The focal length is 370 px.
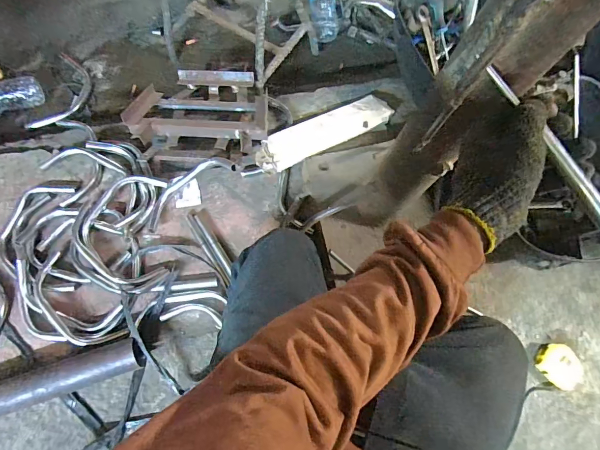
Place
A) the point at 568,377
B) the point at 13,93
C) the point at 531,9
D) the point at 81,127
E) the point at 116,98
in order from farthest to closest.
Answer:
the point at 116,98
the point at 13,93
the point at 81,127
the point at 568,377
the point at 531,9

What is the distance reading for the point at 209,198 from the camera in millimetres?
819

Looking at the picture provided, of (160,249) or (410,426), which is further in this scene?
(160,249)

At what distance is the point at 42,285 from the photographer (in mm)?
708

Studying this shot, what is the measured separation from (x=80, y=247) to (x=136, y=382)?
0.294 m

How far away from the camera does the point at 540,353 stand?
0.753 m

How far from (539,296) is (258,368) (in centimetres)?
74.0

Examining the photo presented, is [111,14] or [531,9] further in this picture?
[111,14]

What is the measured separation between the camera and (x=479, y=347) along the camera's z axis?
0.542 m

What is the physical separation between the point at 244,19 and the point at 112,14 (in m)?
0.420

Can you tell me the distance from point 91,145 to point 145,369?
1.643 feet

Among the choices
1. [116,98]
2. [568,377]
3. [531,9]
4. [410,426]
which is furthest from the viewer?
[116,98]

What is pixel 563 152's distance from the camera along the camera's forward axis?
13.28 inches

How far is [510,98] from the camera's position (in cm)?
35.2

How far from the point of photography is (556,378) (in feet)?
2.412

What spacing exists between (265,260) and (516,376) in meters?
0.405

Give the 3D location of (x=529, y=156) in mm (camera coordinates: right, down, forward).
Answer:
(180, -54, 300)

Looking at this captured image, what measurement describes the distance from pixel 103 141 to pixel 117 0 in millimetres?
611

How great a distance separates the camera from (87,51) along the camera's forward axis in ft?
3.740

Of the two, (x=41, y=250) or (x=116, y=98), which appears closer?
(x=41, y=250)

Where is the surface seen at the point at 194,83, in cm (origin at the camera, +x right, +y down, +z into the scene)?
(-26.9, -36.0, 92.4)

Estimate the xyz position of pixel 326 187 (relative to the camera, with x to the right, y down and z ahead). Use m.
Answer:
(0.055, -0.080, 0.786)

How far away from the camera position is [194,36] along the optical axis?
1.185 meters
